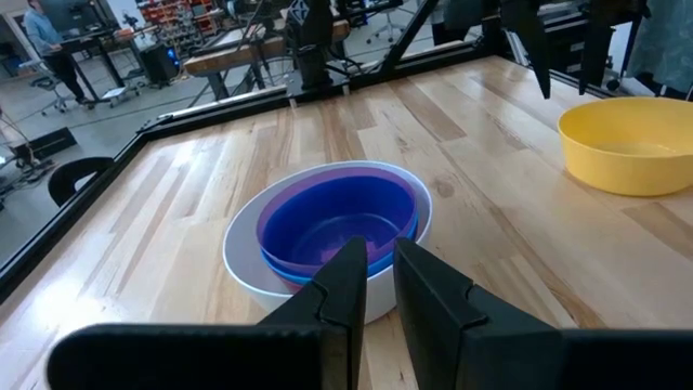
<question>What's the camera depth reading for the purple bowl at column 284, row 200 in centimeters? Round it. Digits only.</question>
<answer>31</answer>
<question>How far must the fingertips go to be at the white bowl at column 244, row 270 in centimeters? Round it. Digits only.</question>
<answer>17</answer>
<question>How far in front of the end effector tip, along its axis, is the blue bowl at column 337, row 221 in centimeters? Round it. Digits only.</question>
<answer>21</answer>
<question>how much left or right till im lined up with the purple bowl at column 284, row 200
In centimeters, please. Round it. Digits only. Count right as positive.</question>
<answer>-7</answer>
<question>How far should you strafe to line up with the blue bowl at column 337, row 221 in centimeters? Round it. Digits only. Use signs: + is right.</question>
<answer>-2</answer>
